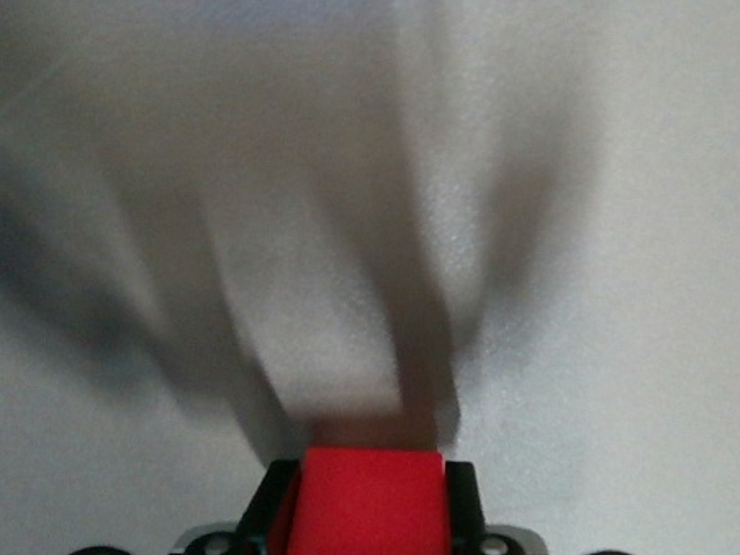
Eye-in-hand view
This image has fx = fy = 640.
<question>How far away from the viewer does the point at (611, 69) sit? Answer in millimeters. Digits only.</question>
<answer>111</answer>
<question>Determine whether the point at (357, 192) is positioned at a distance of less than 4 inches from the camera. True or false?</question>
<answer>false</answer>
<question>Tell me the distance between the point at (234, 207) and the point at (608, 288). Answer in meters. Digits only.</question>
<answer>0.080</answer>
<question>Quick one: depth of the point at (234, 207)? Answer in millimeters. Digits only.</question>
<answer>126</answer>
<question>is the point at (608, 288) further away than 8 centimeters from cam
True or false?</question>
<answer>true</answer>
